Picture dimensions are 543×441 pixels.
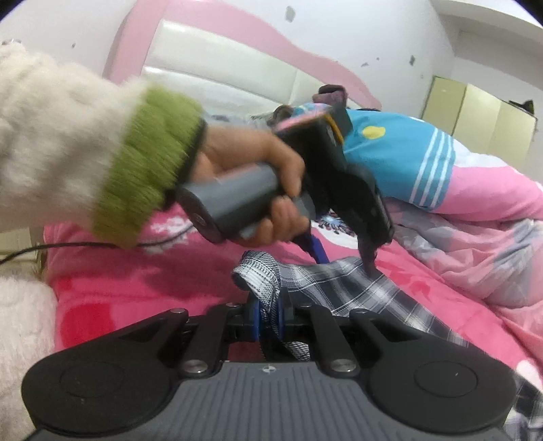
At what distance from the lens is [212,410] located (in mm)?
41

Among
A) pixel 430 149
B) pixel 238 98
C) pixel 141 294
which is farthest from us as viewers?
pixel 238 98

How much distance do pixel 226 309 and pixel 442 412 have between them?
77 mm

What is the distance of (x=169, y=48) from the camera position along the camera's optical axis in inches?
25.82

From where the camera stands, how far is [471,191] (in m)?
0.42

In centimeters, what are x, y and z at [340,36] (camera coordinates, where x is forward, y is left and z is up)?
(103.9, -39.2, 106.6)

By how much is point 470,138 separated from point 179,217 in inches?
84.75

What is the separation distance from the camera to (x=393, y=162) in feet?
1.65

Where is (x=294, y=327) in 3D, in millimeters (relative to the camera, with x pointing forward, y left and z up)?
(87, -9, -35)

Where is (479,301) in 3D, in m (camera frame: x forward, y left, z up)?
(0.376, -0.437, -0.145)

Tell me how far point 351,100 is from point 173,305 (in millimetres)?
1413

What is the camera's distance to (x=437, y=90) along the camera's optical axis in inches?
63.08

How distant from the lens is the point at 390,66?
1322mm

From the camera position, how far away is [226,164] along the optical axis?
179mm

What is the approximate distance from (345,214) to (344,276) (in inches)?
3.65

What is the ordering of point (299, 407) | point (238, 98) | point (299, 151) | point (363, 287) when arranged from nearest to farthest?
1. point (299, 407)
2. point (299, 151)
3. point (363, 287)
4. point (238, 98)

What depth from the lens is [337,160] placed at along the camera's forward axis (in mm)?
201

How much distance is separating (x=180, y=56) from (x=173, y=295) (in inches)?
34.18

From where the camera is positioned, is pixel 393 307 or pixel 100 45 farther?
pixel 100 45

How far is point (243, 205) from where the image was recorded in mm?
165

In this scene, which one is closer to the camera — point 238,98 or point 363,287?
point 363,287

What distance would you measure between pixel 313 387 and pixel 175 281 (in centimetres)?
17.9

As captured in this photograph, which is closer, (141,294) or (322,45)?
(141,294)
